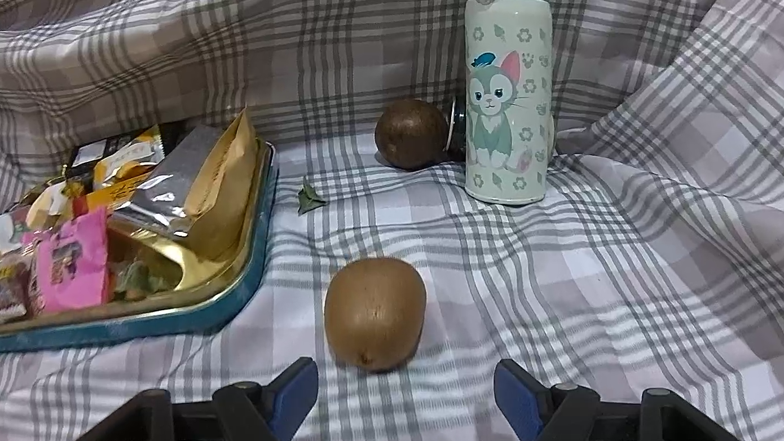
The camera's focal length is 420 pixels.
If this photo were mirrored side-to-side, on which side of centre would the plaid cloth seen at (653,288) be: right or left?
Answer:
left
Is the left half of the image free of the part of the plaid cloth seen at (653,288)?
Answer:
yes
